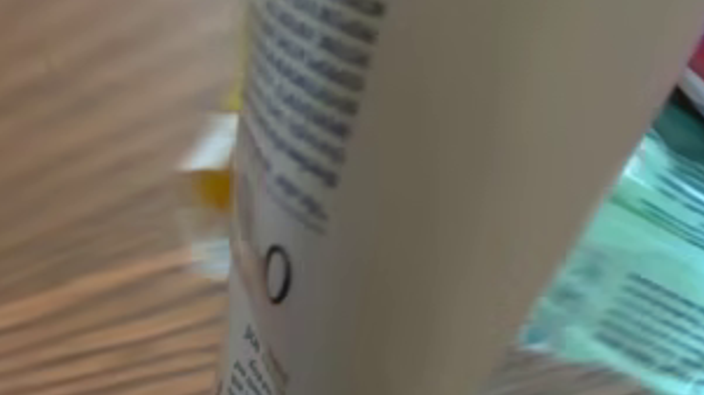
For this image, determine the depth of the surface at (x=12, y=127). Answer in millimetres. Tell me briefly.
Somewhere near 193 millimetres.
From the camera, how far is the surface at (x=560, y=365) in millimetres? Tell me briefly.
207 millimetres or so.
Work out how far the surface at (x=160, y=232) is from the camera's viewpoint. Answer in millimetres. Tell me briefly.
Somewhere near 201 millimetres.
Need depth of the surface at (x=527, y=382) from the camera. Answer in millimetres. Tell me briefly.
Looks like 209 millimetres.
